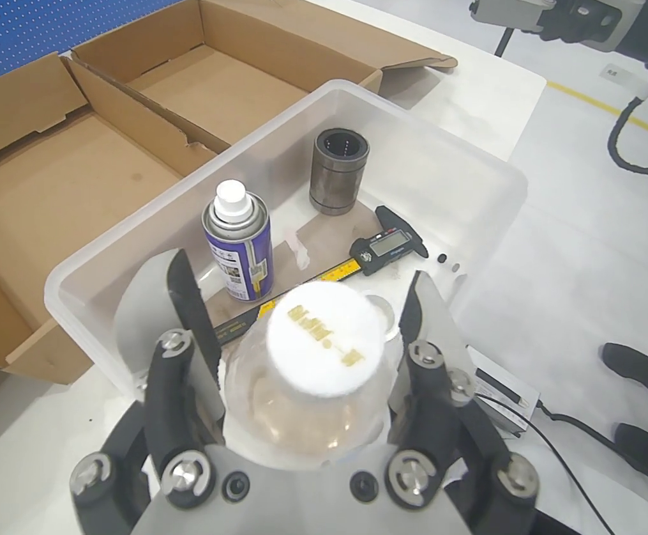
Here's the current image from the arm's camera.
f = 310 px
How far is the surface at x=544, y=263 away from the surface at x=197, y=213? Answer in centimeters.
Around 142.5 cm, point to point.
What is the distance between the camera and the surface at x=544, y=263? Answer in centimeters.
The depth is 125.9 cm.
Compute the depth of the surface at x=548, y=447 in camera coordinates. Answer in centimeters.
Roughly 62.2 cm from the viewpoint.
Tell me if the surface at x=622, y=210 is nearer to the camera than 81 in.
yes
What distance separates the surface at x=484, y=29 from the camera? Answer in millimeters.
Estimated at 2453 mm.
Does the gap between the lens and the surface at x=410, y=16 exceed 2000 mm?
yes
